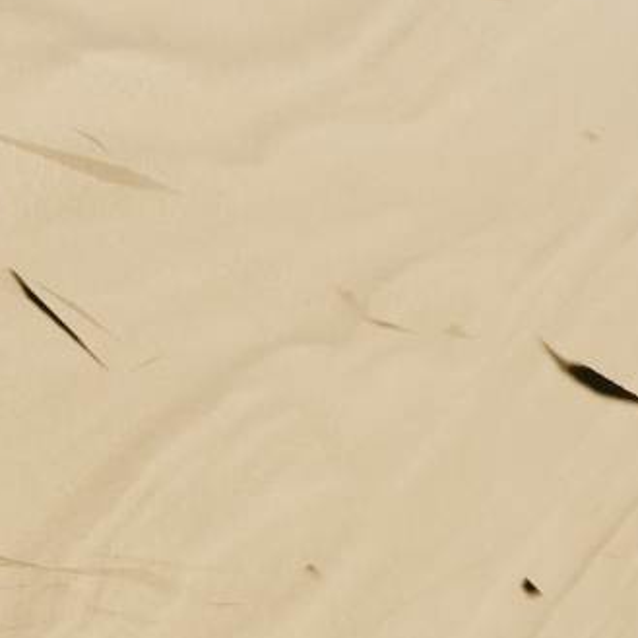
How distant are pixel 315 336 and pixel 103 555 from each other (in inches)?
101

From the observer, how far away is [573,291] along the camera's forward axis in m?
7.59

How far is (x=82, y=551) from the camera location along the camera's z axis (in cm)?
501

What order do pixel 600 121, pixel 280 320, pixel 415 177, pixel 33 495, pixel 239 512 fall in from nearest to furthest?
pixel 33 495
pixel 239 512
pixel 280 320
pixel 415 177
pixel 600 121

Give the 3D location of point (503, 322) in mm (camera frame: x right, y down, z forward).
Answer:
(2225, 54, 7168)

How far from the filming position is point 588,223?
788 centimetres

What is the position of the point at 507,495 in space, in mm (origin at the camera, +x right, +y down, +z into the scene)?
(2371, 2216, 7336)

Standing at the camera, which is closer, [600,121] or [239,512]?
[239,512]

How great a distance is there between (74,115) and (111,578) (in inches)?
148

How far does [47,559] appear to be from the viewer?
4.98 metres

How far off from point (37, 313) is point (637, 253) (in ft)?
22.4

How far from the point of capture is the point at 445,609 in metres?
6.68

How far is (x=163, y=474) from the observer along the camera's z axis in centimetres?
514

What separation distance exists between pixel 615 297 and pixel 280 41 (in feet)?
16.2

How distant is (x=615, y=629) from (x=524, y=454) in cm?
266

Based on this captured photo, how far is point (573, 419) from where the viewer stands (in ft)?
25.4

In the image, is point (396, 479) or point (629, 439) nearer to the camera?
point (396, 479)

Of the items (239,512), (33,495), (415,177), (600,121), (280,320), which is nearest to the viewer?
(33,495)

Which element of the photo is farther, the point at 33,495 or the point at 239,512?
the point at 239,512

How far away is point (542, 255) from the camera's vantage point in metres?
7.70

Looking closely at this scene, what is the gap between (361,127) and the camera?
22.1ft

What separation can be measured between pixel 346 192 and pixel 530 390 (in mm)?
3592

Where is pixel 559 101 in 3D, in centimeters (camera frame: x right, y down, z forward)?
(297, -263, 744)
